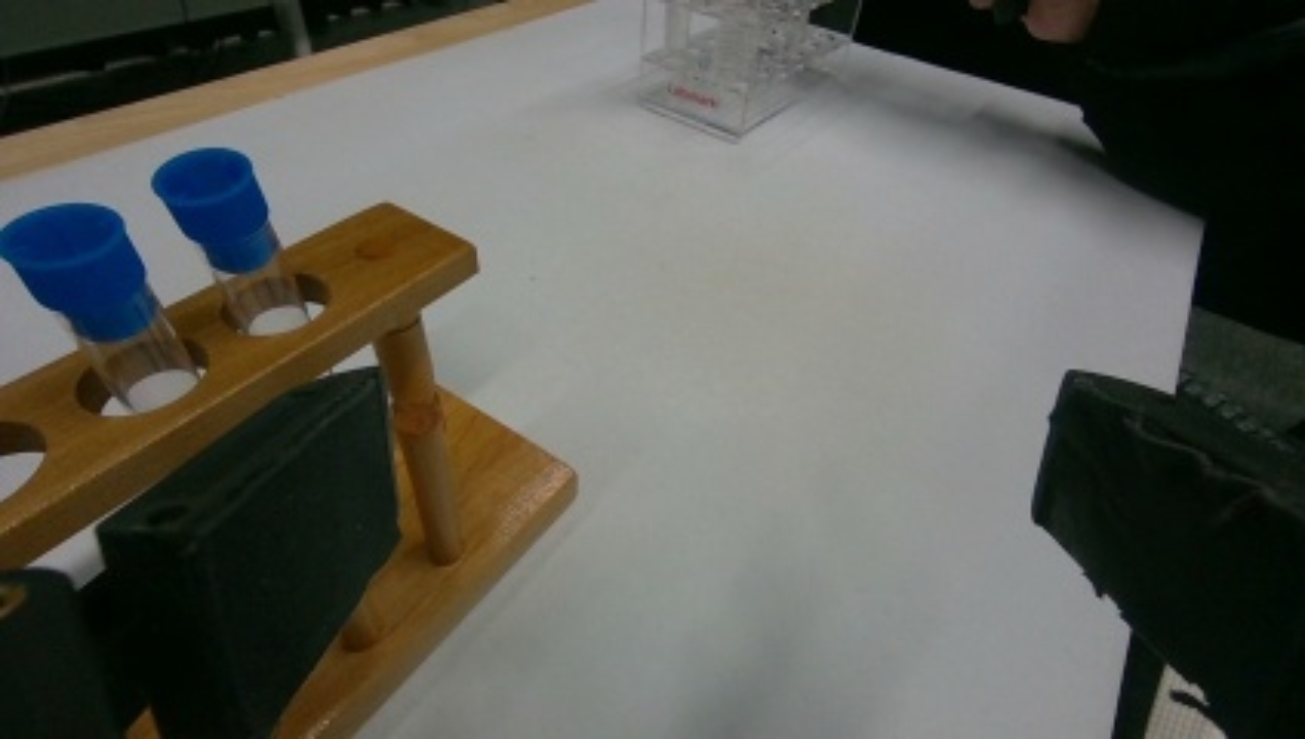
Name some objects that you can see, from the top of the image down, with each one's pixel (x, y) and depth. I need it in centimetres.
- clear plastic box: [724, 69]; 42.0 cm
- test tube with blue cap: [213, 195]; 12.3 cm
- test tube with blue cap: [81, 263]; 10.3 cm
- wooden test tube rack: [475, 494]; 20.1 cm

